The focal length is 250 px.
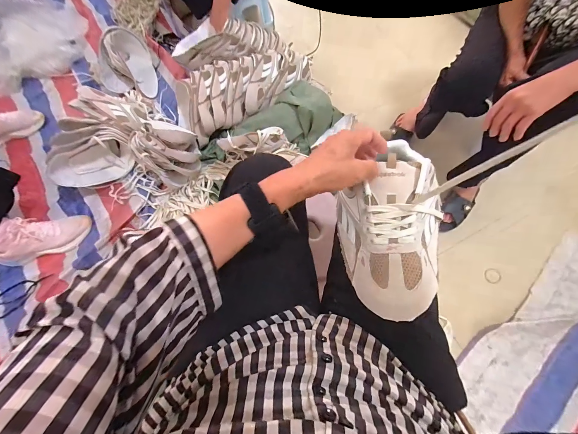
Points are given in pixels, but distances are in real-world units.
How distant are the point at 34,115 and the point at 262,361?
4.518 ft

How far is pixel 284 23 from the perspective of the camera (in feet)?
3.970

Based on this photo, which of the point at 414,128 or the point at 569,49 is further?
the point at 414,128

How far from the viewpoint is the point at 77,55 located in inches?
43.16

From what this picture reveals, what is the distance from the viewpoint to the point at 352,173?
27.0 cm

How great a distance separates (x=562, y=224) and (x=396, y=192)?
86.9 cm

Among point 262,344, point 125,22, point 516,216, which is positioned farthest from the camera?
point 125,22

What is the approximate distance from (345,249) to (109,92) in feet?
3.934

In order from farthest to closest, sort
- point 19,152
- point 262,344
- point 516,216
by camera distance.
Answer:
point 19,152 → point 516,216 → point 262,344

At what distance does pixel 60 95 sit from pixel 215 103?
2.426 ft

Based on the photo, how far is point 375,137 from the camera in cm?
30.7

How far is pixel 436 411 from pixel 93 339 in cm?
32.5

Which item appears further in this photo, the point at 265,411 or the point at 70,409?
the point at 265,411

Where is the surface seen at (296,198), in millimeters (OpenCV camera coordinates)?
(8, -19, 256)

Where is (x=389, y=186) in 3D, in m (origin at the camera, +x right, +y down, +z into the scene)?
(0.129, -0.038, 0.315)

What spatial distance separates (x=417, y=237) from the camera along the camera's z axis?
30.7cm

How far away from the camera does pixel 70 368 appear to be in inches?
6.07

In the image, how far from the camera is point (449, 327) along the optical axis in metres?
0.708

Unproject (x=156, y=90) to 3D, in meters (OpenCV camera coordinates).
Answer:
(-0.558, -0.534, 1.037)

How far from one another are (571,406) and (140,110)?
148.8 cm

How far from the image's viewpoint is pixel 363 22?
1120 millimetres

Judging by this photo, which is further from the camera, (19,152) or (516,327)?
(19,152)

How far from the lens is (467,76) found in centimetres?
60.5
